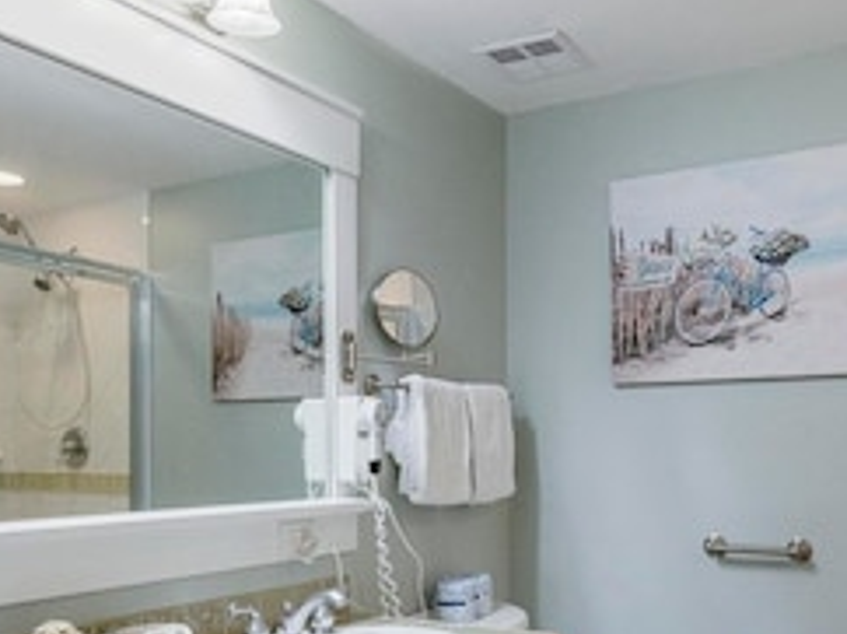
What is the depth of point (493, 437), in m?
2.701
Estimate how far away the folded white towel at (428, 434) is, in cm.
246.9
